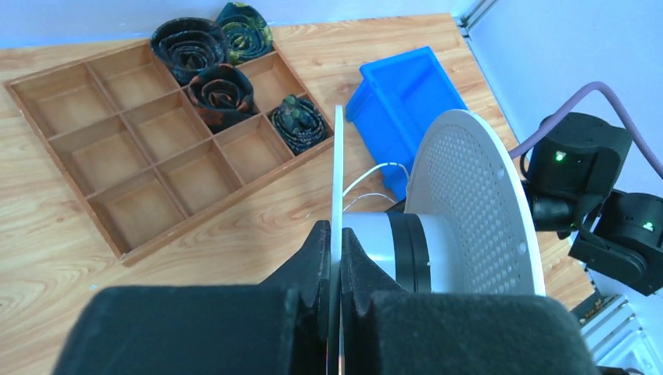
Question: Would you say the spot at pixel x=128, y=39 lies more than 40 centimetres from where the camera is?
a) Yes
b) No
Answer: a) Yes

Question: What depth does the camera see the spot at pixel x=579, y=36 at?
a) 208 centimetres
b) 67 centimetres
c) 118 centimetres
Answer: b) 67 centimetres

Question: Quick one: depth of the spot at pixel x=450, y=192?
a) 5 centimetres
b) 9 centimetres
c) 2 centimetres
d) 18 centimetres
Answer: d) 18 centimetres

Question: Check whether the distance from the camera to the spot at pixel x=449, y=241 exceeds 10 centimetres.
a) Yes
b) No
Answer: a) Yes

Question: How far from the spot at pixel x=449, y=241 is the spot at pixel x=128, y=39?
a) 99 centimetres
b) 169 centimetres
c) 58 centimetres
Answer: c) 58 centimetres

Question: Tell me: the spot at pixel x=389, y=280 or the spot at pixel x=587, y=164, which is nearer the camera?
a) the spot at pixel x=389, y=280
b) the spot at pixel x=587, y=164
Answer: a) the spot at pixel x=389, y=280

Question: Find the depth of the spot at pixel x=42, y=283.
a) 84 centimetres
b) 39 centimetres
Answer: b) 39 centimetres

